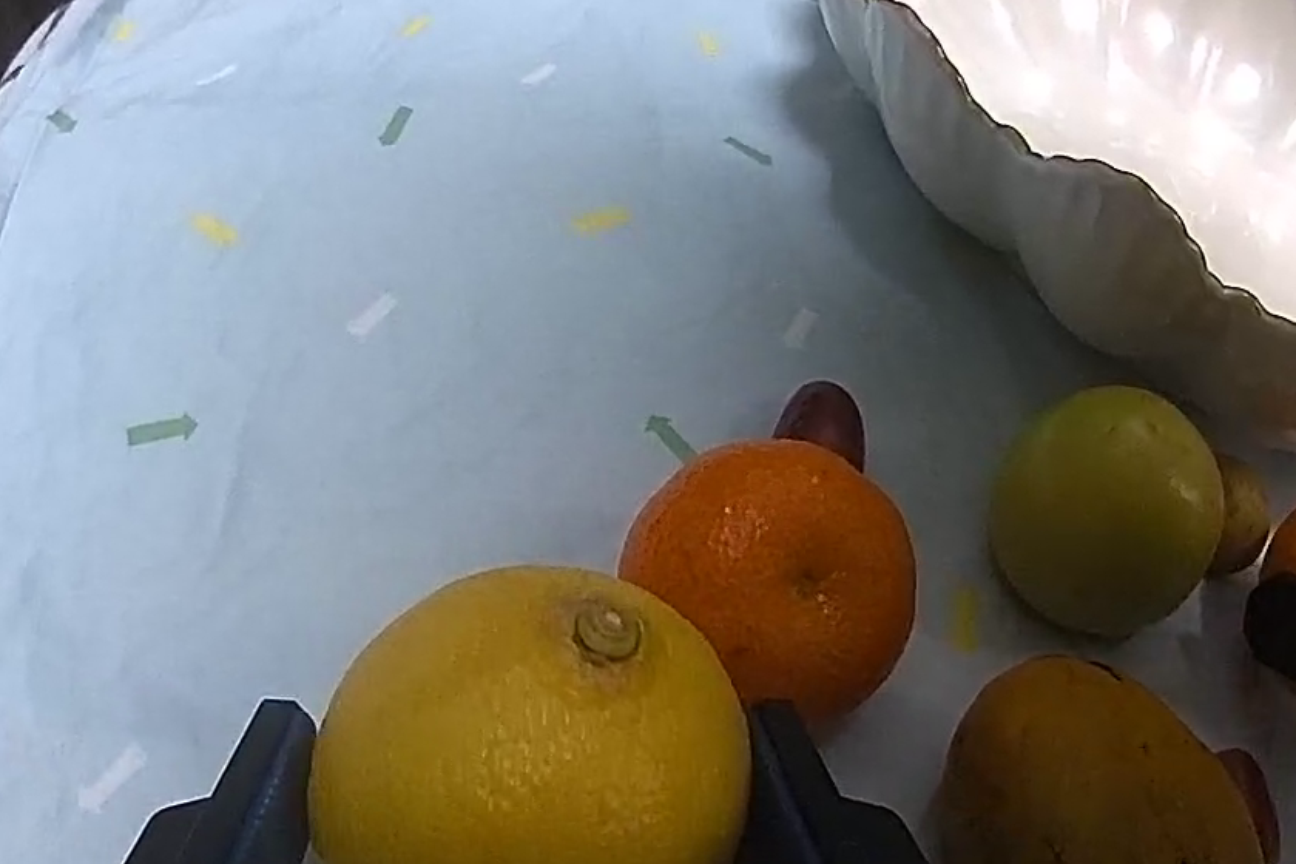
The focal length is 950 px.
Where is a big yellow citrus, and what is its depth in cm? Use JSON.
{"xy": [529, 769], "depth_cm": 8.4}
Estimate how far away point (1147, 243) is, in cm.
14.5
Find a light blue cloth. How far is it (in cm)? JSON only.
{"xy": [349, 253], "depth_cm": 20.8}
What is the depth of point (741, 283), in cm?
21.3
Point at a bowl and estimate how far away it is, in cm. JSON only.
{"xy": [1231, 205], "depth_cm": 25.4}
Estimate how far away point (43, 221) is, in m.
0.207
